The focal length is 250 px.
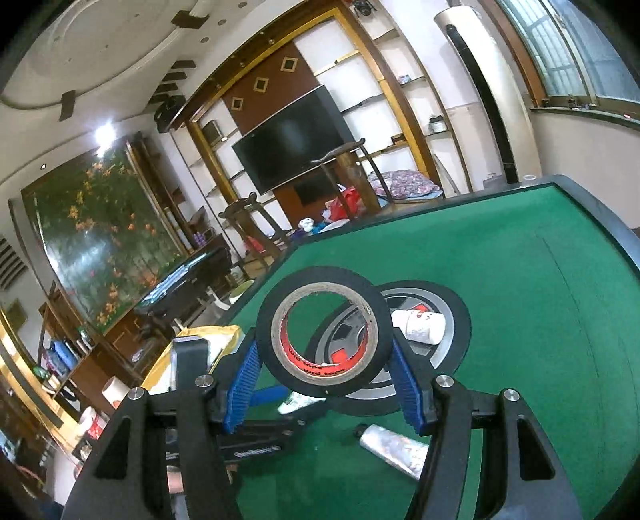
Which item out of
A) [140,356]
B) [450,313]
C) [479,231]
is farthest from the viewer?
[140,356]

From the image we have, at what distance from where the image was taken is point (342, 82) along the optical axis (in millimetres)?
1709

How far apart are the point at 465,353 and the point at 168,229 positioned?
3.618 metres

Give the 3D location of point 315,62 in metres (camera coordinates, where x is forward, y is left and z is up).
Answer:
(1.651, 0.050, 1.913)

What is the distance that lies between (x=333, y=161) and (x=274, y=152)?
1.996 ft

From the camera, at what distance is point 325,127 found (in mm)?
1918

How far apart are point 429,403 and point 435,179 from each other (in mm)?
2191

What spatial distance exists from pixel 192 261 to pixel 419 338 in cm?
222.5

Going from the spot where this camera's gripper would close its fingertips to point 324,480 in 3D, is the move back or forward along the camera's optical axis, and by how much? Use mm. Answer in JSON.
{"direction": "forward", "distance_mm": 43}

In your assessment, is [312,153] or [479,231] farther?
[312,153]

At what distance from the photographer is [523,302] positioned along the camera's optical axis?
22.2 cm

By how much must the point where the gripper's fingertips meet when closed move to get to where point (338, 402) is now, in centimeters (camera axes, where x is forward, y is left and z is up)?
(12.2, -1.9, -11.1)

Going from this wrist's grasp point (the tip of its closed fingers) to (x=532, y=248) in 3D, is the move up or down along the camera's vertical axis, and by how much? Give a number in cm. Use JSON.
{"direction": "up", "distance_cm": 7.4}

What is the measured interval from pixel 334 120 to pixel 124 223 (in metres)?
2.759

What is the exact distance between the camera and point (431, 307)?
308 mm

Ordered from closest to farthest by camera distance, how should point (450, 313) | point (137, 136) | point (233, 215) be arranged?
point (450, 313) → point (233, 215) → point (137, 136)

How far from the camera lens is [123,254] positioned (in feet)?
7.590

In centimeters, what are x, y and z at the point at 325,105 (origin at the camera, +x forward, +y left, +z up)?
(179.1, -3.6, 144.5)

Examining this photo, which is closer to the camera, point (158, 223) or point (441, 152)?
point (441, 152)

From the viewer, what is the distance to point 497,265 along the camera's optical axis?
29.8 centimetres

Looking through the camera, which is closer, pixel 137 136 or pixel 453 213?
pixel 453 213

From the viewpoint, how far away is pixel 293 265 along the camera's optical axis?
2.279 feet

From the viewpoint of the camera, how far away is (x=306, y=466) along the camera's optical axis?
0.631ft

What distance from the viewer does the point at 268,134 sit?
2136 millimetres

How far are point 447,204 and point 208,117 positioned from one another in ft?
9.896

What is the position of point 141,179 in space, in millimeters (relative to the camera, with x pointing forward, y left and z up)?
(2598, 2510, 1294)

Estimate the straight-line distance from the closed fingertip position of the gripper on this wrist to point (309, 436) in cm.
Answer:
17.2
